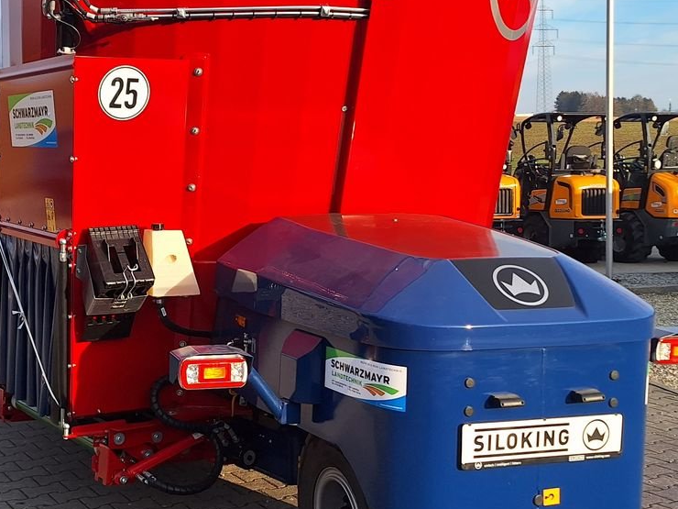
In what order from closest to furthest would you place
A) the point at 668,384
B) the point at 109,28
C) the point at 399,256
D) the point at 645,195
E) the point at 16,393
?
the point at 399,256
the point at 109,28
the point at 16,393
the point at 668,384
the point at 645,195

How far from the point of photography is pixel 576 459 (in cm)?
358

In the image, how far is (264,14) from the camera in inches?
169

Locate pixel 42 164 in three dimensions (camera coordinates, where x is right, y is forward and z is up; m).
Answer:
(-1.40, 4.47, 0.43)

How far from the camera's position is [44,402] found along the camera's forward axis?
4811 millimetres

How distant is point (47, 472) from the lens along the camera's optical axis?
562 cm

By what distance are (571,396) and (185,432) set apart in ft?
6.00

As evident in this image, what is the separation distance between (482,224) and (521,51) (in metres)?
0.89

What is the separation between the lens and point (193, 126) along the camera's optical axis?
14.3 feet

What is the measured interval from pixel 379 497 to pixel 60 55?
2.39 meters

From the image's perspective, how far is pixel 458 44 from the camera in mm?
4676

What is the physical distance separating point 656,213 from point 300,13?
41.9ft

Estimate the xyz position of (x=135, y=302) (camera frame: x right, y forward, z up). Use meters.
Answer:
(-0.88, 4.16, -0.21)

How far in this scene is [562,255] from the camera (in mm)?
3967

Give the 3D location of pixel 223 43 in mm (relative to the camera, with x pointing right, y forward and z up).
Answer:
(-517, 4308, 943)

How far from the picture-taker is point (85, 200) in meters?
4.19

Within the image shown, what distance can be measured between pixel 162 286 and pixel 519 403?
162 centimetres

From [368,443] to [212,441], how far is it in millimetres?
1264

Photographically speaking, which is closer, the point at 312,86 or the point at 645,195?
the point at 312,86

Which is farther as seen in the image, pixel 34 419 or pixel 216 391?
pixel 34 419

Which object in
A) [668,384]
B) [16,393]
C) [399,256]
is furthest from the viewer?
[668,384]

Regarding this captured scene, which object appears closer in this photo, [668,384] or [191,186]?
[191,186]

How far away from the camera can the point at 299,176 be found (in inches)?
180
